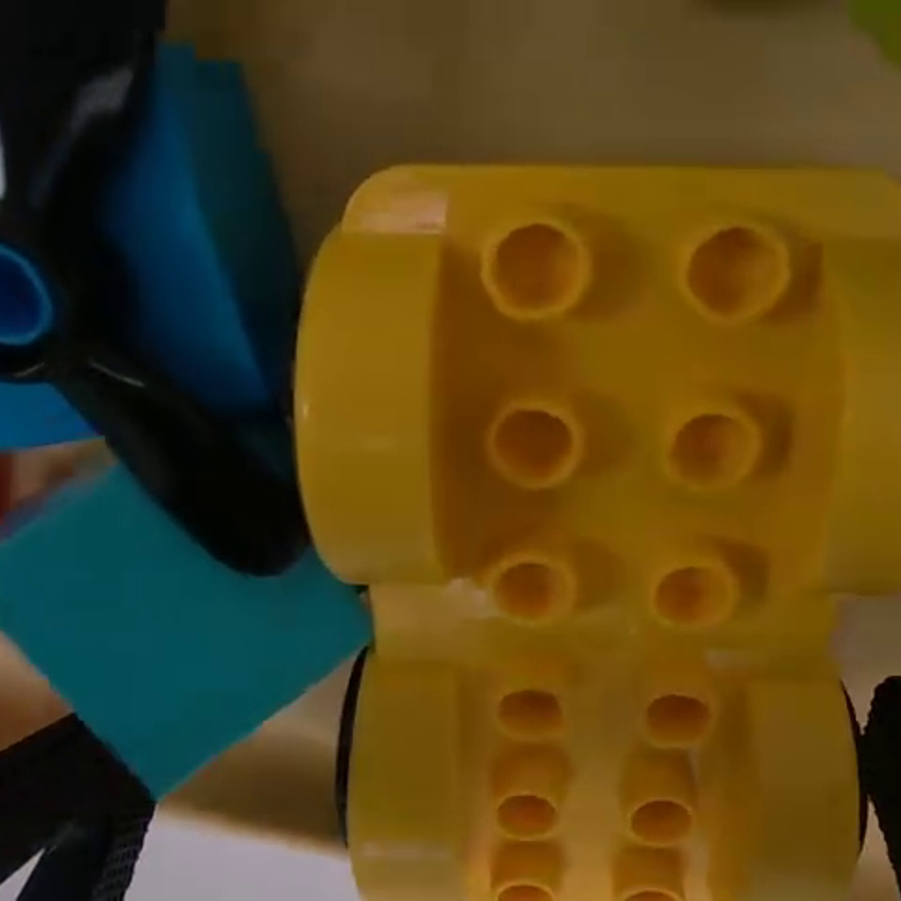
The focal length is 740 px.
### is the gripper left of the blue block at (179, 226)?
no

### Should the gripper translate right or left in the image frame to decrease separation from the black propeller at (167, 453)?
left

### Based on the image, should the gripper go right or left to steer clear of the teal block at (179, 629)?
right

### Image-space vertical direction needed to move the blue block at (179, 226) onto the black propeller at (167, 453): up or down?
down

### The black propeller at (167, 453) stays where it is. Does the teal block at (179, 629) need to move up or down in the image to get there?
up

